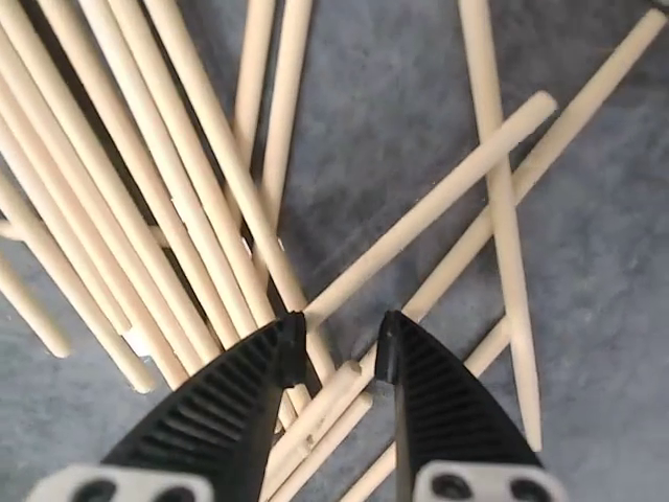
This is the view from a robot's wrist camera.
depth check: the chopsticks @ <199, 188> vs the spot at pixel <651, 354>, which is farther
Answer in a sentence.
Of the pair the chopsticks @ <199, 188> and the spot at pixel <651, 354>, the one farther out is the spot at pixel <651, 354>.
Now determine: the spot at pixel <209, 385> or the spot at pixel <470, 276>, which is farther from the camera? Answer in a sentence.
Given the spot at pixel <209, 385> and the spot at pixel <470, 276>, the farther one from the lens is the spot at pixel <470, 276>.
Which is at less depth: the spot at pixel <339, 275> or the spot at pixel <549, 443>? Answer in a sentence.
Looking at the spot at pixel <339, 275> and the spot at pixel <549, 443>, what sits nearer the lens is the spot at pixel <339, 275>.
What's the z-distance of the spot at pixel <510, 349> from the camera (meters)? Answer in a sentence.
From the lens, the spot at pixel <510, 349> is about 0.14 metres away.
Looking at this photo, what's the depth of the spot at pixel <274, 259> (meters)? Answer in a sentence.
The distance from the camera to the spot at pixel <274, 259> is 0.13 metres.
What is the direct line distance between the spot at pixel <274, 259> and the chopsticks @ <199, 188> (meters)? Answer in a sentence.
A string stretched from the spot at pixel <274, 259> to the chopsticks @ <199, 188> would measure 0.03 metres.
